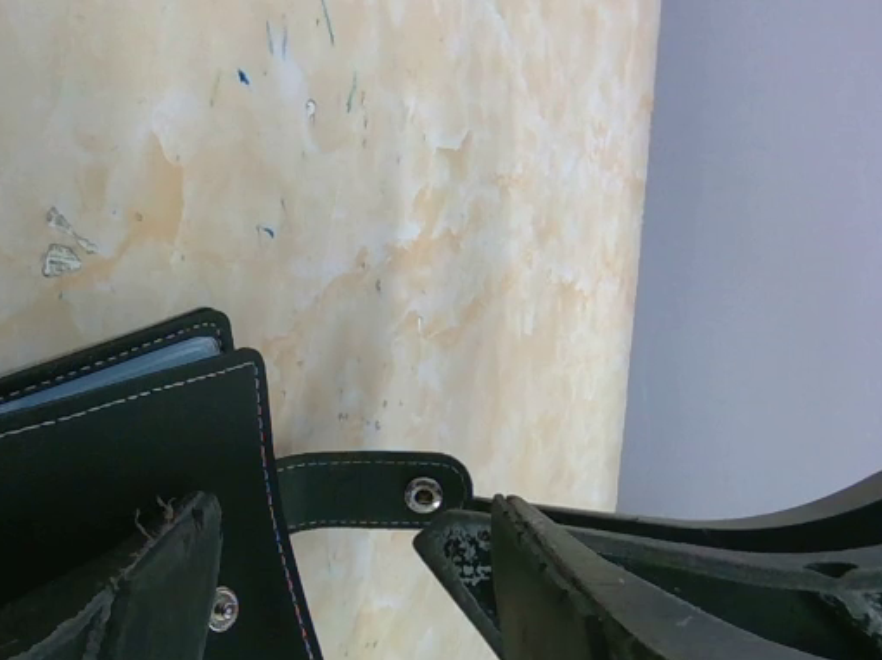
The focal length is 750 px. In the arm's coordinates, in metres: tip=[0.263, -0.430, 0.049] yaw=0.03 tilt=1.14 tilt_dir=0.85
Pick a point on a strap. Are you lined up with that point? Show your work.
Strap: at (388, 491)
Where the gripper would land if it went straight down: (268, 497)
Gap right in the image: about 0.032 m
Gap up in the image: about -0.003 m
Image right, in the arm's axes = (cos(yaw), sin(yaw)) = (cos(0.03), sin(0.03)) = (1.000, 0.030)
Image up, in the arm's axes = (-sin(yaw), cos(yaw)) = (-0.030, 1.000)
Move = gap right * image right + gap up * image up = 0.032 * (1.000, 0.030) + (-0.003) * (-0.030, 1.000) = (0.032, -0.002) m
New position = tip + move = (0.263, -0.430) + (0.032, -0.002) = (0.295, -0.432) m
Distance to move = sqrt(0.032^2 + (-0.002)^2) = 0.032 m
Lined up (within 0.02 m)? 0.032 >= 0.02, so no
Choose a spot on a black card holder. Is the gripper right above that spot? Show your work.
Black card holder: at (37, 479)
Where the gripper would land if it went straight down: (268, 497)
Gap right in the image: about -0.050 m
Gap up in the image: about 0.012 m
Image right, in the arm's axes = (cos(yaw), sin(yaw)) = (cos(0.03), sin(0.03)) = (1.000, 0.030)
Image up, in the arm's axes = (-sin(yaw), cos(yaw)) = (-0.030, 1.000)
Move = gap right * image right + gap up * image up = -0.050 * (1.000, 0.030) + 0.012 * (-0.030, 1.000) = (-0.050, 0.011) m
New position = tip + move = (0.263, -0.430) + (-0.050, 0.011) = (0.213, -0.419) m
Distance to move = sqrt((-0.050)^2 + 0.011^2) = 0.051 m
Lined up (within 0.02 m)? 0.051 >= 0.02, so no
